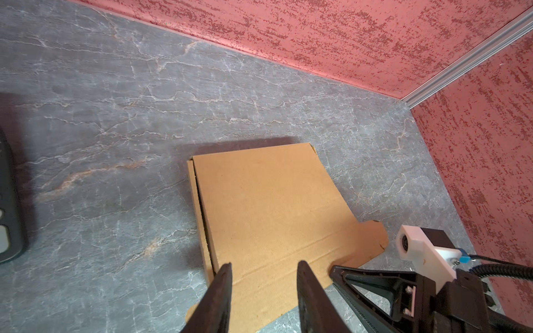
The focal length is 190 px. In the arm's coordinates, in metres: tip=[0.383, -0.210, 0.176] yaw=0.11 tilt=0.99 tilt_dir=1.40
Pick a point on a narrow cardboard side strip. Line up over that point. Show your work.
Narrow cardboard side strip: pixel (206, 255)
Spot straight below the gripper: (209, 270)
Offset right in the image ≈ -0.013 m
Offset up in the image ≈ 0.012 m
Image right, in the arm's axes = (cos(yaw), sin(yaw)) = (cos(0.11), sin(0.11)) = (0.994, 0.110)
Image up, in the arm's axes = (-sin(yaw), cos(yaw)) = (-0.110, 0.994)
Move = offset right × image right + offset up × image up = -0.013 × (0.994, 0.110) + 0.012 × (-0.110, 0.994) = (-0.014, 0.010) m
Goal = tip + move = (0.383, -0.210) + (-0.014, 0.010) = (0.369, -0.200) m
Distance to move = √((-0.014)² + 0.010²) = 0.017 m
Lined up already (within 0.02 m)? 0.017 < 0.02, so yes
